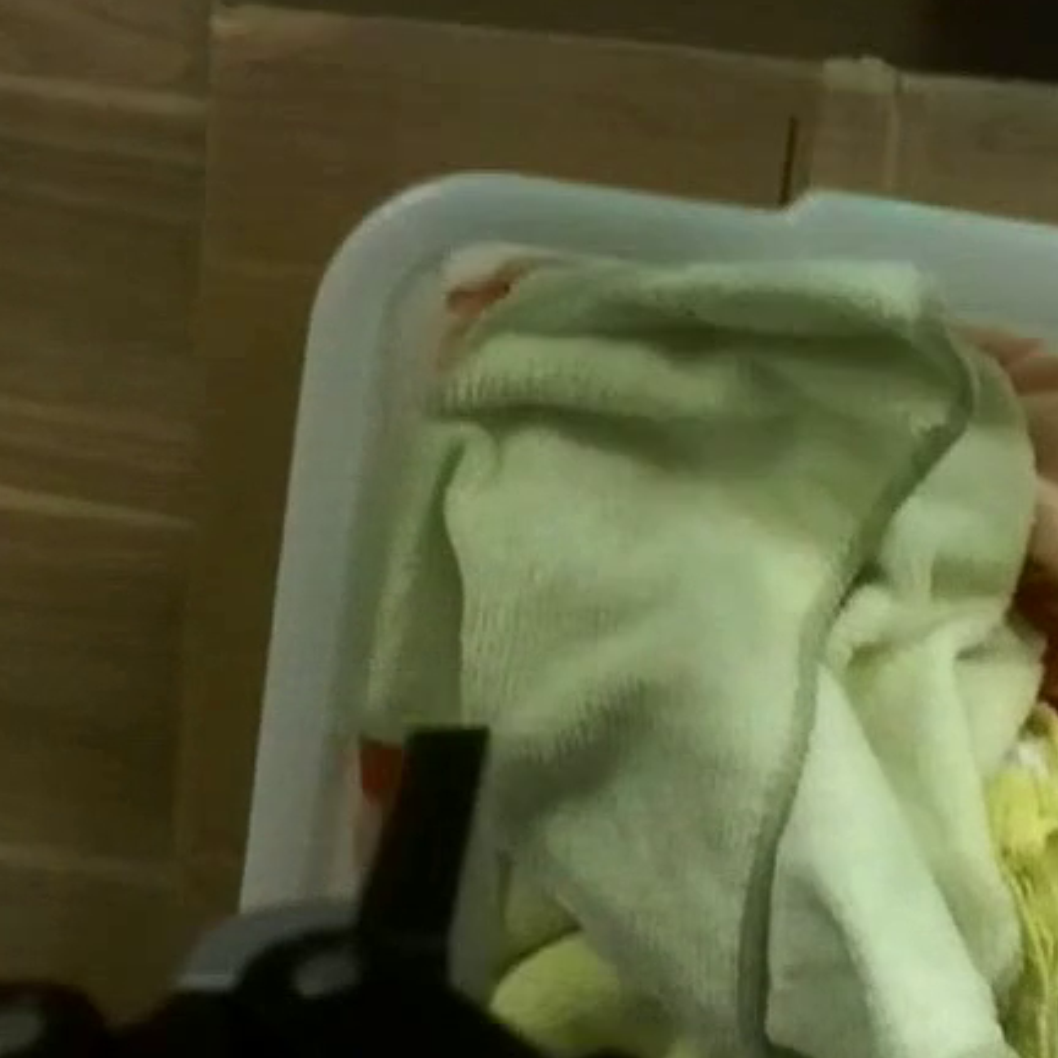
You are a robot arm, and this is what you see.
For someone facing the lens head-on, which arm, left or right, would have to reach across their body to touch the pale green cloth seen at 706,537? right
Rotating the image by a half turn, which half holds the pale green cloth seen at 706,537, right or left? left
